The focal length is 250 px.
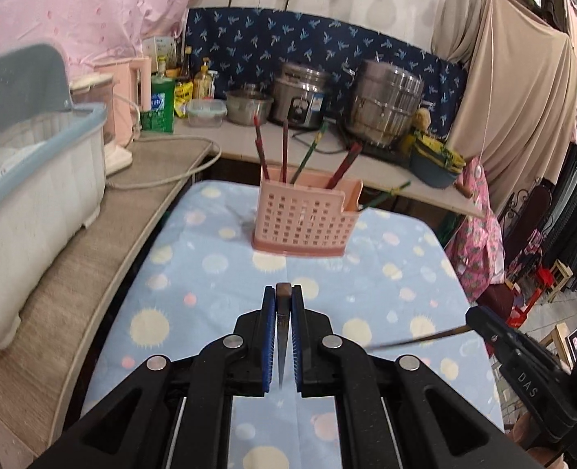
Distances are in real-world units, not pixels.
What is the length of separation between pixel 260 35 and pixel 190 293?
1.154m

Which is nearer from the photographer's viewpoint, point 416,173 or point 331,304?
point 331,304

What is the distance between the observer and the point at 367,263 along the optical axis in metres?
0.505

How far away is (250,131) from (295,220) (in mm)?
568

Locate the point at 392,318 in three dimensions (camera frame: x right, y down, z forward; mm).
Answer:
(188, 152, 406)

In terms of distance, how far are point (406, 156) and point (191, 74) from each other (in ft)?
3.312

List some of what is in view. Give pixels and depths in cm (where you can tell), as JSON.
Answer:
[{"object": "light blue planet-print cloth", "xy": [208, 264], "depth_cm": 42.3}, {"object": "grey lid", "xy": [17, 92]}, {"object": "dark brown chopstick", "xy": [282, 322]}, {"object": "pink perforated utensil basket", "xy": [305, 220], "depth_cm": 43.5}]

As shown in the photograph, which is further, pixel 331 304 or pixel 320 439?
pixel 331 304

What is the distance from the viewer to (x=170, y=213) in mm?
506

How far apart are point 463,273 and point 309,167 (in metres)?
0.907

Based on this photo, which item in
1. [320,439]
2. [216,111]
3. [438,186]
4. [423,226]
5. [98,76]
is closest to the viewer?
[320,439]

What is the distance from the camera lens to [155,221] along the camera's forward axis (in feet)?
1.299

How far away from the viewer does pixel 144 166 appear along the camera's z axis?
503 mm

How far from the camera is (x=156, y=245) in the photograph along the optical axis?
0.427m

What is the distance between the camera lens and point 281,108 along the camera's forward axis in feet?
2.969

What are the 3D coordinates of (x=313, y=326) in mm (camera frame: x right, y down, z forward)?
(10, 34, 89)

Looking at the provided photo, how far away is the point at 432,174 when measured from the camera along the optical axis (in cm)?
83.1

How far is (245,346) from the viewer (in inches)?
2.90
